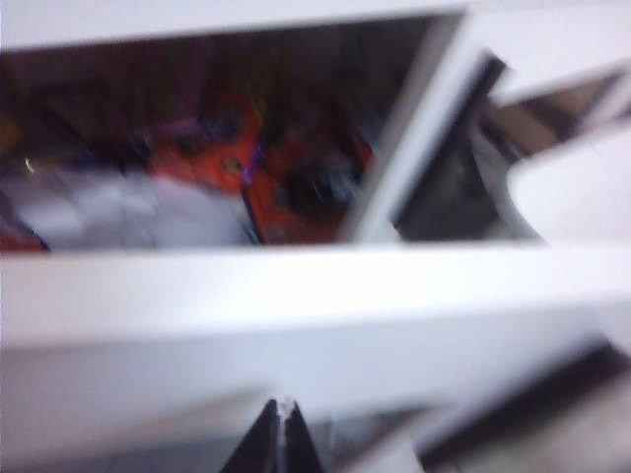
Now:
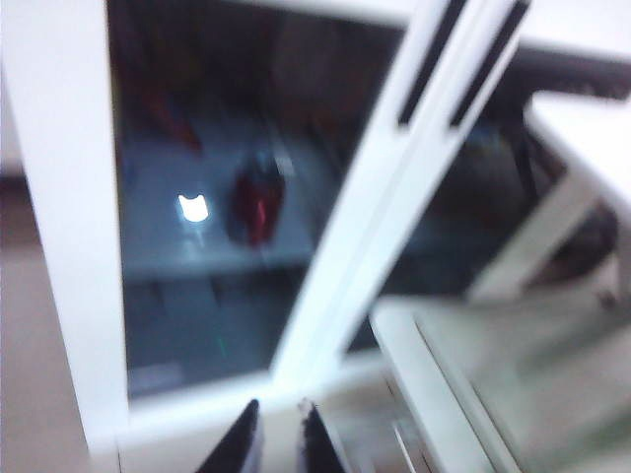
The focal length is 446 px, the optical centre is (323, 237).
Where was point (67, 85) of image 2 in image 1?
out of view
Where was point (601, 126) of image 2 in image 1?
[603, 200]
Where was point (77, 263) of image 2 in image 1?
out of view
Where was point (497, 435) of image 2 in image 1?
out of view
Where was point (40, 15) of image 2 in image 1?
out of view
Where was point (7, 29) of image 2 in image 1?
out of view
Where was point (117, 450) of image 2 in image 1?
out of view
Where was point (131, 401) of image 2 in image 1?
out of view
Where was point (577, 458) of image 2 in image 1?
out of view
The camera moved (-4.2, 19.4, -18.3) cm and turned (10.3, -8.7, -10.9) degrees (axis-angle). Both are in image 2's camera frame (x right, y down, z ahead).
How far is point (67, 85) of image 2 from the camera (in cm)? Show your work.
Same point in image 1: out of view, so can't triangulate
Depth ≈ 34.4 cm
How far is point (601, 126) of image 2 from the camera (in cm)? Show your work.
Same point in image 1: (603, 200)
Lens distortion: small
Corrected for the turn = (603, 200) rotated by (-10.3, 8.7, 10.9) degrees = (707, 348)
Shift in y = 348 - 126 = 222 px
Pixels from centre = 348 - 237 = 111 px
Depth = (focal length × move down - pixels from centre × move ahead) / shift = (446 × 19.4 - 111 × (-18.3)) / 222 = (8652.4 - (-2031.3)) / 222 = 10683.7 / 222 = 48.1 cm
